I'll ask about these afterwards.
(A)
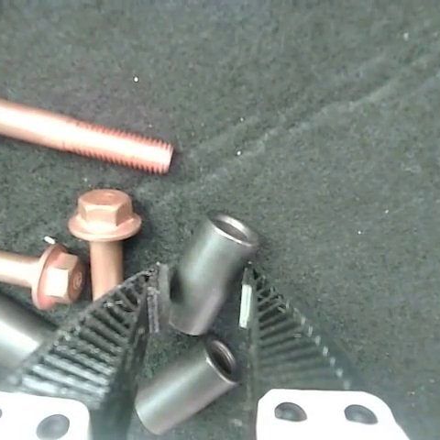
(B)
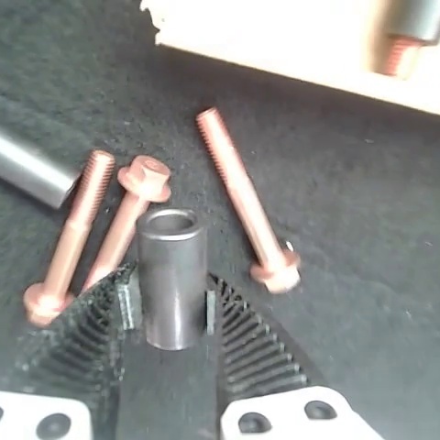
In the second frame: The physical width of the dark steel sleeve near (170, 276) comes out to 2.0 centimeters.
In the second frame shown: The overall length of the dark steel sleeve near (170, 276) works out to 4.3 centimeters.
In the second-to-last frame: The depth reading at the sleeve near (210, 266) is 13.4 centimeters.
